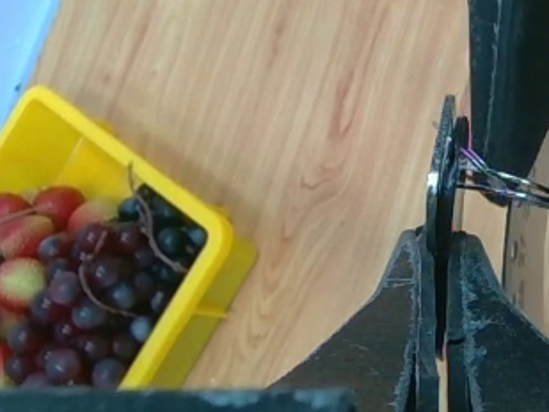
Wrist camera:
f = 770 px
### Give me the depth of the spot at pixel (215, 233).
51.5 cm

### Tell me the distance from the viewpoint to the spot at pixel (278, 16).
60.9 cm

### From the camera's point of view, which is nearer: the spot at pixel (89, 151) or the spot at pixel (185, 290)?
the spot at pixel (185, 290)

